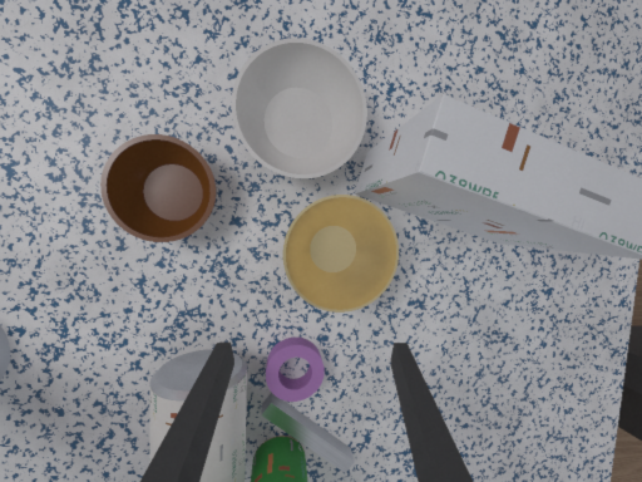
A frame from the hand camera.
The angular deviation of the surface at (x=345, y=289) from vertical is 35 deg.
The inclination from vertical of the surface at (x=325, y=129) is 88 deg.
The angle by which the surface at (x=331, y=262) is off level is 0 deg.
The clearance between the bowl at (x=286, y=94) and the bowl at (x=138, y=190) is 0.03m.
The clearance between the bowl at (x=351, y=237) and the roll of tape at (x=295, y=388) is 0.05m.
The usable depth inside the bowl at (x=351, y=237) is 0.04m.
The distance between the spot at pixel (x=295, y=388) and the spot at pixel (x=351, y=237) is 0.16m.
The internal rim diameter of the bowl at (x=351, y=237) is 0.10m.
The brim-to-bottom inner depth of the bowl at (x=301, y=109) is 0.03m.
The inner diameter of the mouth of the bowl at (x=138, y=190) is 0.08m.
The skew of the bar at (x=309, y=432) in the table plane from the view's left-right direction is 40 deg.
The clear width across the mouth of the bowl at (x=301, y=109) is 0.11m.
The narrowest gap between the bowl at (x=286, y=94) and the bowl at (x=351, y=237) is 0.02m.
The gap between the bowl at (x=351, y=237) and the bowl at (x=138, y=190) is 0.06m.
